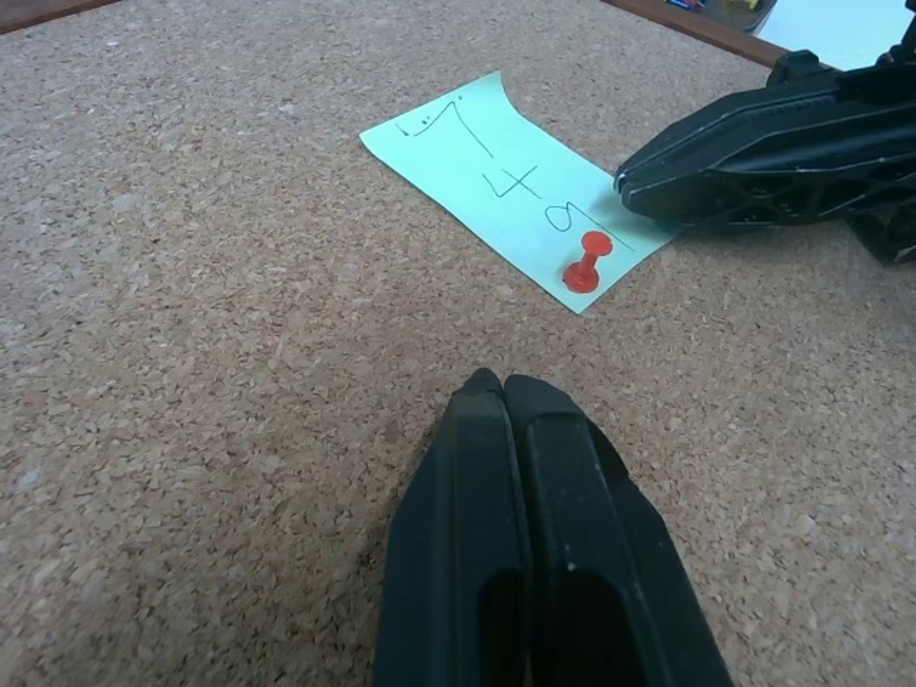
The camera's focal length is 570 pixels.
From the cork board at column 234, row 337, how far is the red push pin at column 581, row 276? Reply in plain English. It's about 0.075 m.
